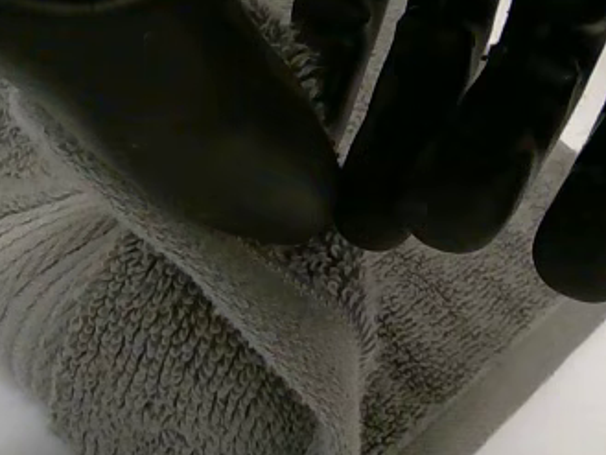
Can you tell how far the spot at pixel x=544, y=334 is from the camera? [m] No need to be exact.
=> The depth is 0.26 metres.
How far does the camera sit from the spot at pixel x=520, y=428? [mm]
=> Its depth is about 221 millimetres.
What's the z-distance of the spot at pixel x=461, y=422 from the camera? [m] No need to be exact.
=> It's roughly 0.21 metres from the lens.
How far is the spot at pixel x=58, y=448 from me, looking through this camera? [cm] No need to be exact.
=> 16 centimetres, roughly.
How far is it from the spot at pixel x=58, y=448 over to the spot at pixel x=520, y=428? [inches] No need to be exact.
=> They're about 5 inches apart.
